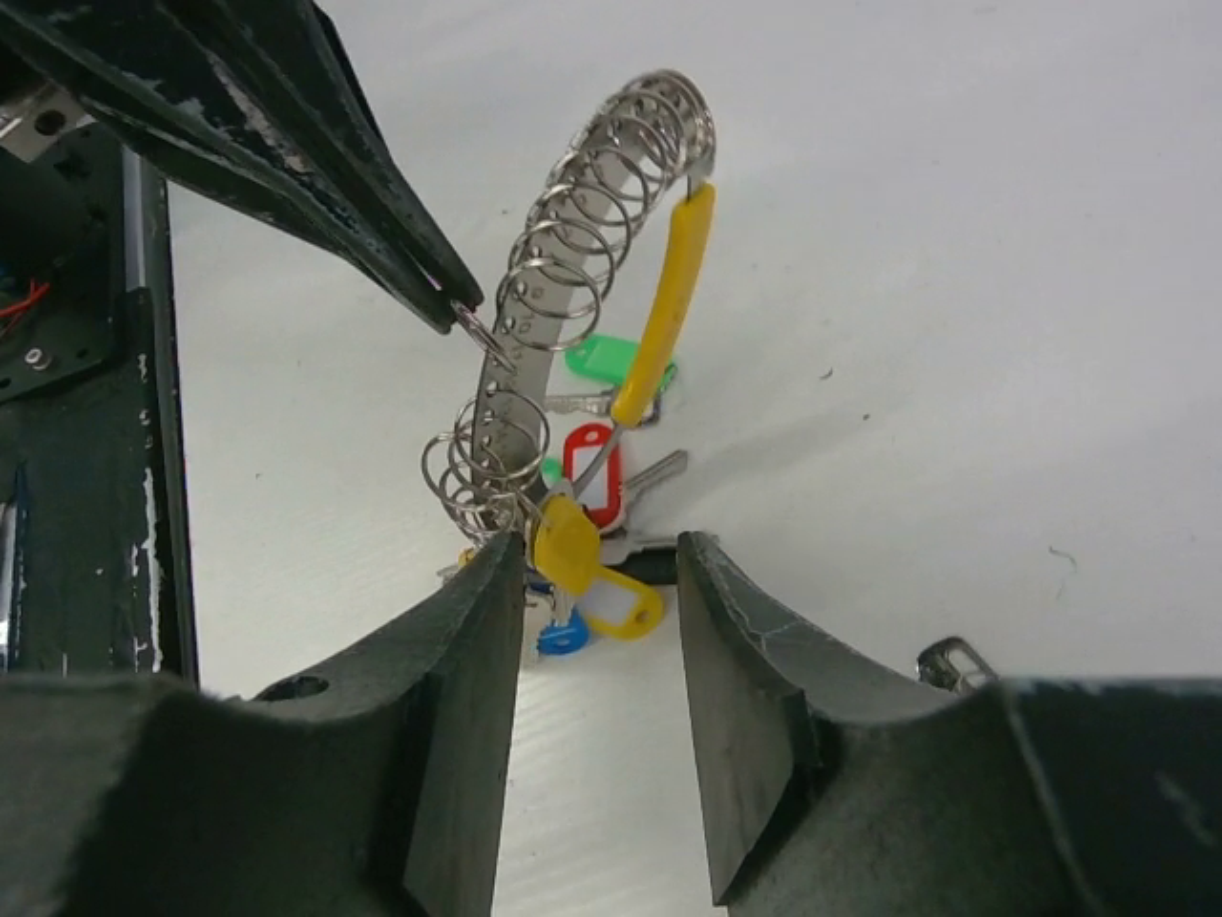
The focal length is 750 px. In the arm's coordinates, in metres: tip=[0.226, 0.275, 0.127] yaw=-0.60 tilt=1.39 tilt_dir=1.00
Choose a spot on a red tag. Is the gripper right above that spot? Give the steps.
Red tag: at (604, 495)
Where the gripper would land: (655, 677)
Gap right in the image ≈ -0.017 m
Gap up in the image ≈ 0.067 m
Image right, in the arm's axes = (cos(yaw), sin(yaw)) = (cos(-0.60), sin(-0.60)) = (0.825, -0.565)
Image up, in the arm's axes = (-sin(yaw), cos(yaw)) = (0.565, 0.825)
Move = gap right × image right + gap up × image up = -0.017 × (0.825, -0.565) + 0.067 × (0.565, 0.825) = (0.024, 0.065) m
Goal = tip + move = (0.226, 0.275) + (0.024, 0.065) = (0.250, 0.340) m
Distance to move = √(0.024² + 0.065²) = 0.069 m
Lined up (within 0.02 m)? 0.069 ≥ 0.02, so no
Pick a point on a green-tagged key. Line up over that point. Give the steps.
Green-tagged key: at (604, 358)
Where the gripper would land: (655, 677)
Gap right in the image ≈ -0.016 m
Gap up in the image ≈ 0.128 m
Image right, in the arm's axes = (cos(yaw), sin(yaw)) = (cos(-0.60), sin(-0.60)) = (0.825, -0.565)
Image up, in the arm's axes = (-sin(yaw), cos(yaw)) = (0.565, 0.825)
Move = gap right × image right + gap up × image up = -0.016 × (0.825, -0.565) + 0.128 × (0.565, 0.825) = (0.059, 0.115) m
Goal = tip + move = (0.226, 0.275) + (0.059, 0.115) = (0.285, 0.390) m
Distance to move = √(0.059² + 0.115²) = 0.129 m
Lined up before the move (within 0.02 m)? 0.129 ≥ 0.02, so no
